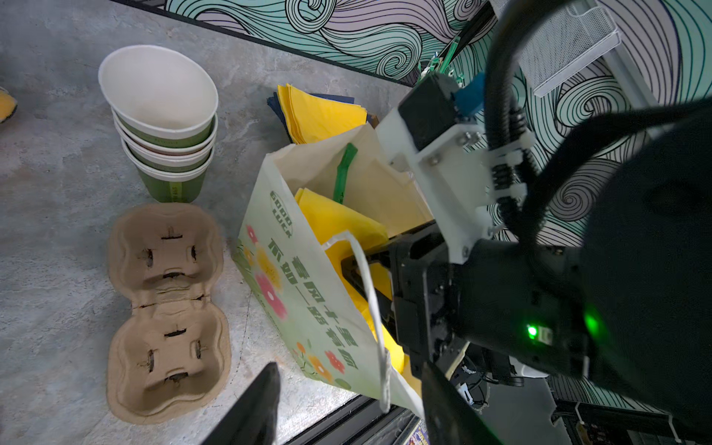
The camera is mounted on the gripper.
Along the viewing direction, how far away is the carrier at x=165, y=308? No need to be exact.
27 cm

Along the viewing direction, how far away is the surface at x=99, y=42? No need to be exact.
39 cm

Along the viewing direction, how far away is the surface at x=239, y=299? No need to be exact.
37 cm

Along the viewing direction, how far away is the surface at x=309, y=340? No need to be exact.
27 cm

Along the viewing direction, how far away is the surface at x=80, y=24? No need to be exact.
39 cm

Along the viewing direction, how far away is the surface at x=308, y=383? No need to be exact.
38 cm

